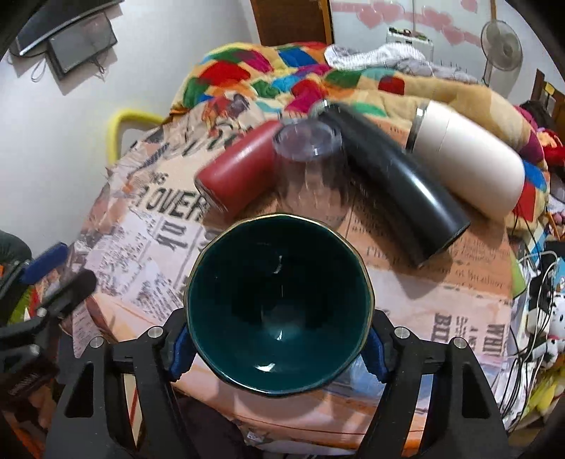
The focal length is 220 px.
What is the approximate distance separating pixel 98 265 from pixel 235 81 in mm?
625

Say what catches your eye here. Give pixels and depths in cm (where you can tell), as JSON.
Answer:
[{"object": "newspaper-print cloth", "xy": [441, 300], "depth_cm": 14.4}, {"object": "white flask", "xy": [470, 166]}, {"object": "black flask", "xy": [399, 184], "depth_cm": 14.6}, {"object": "red bottle", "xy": [237, 173], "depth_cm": 19.3}, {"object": "dark green cup", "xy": [279, 304], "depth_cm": 12.5}, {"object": "upside-down clear glass", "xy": [311, 170]}]

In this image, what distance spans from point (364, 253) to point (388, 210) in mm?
44

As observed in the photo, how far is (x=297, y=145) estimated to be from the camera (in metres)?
0.152

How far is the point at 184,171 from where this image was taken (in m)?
0.305

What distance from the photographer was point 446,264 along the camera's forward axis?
158mm

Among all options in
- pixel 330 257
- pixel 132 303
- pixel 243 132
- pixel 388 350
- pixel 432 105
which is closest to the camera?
pixel 388 350

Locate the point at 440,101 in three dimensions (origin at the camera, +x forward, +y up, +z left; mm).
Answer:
(372, 352, -437)

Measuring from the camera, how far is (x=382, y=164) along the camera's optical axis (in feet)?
0.516

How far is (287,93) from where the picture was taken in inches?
23.37

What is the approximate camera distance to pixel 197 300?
0.088 meters

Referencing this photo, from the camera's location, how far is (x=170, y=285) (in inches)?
8.23

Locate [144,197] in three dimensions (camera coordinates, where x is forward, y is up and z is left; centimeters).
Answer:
(30.0, 5.7, 20.7)

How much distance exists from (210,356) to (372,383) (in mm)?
133

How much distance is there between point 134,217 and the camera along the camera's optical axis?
28.3cm

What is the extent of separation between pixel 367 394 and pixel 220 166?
0.234m

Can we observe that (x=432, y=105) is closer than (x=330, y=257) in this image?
No

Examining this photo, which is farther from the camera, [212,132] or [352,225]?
[212,132]
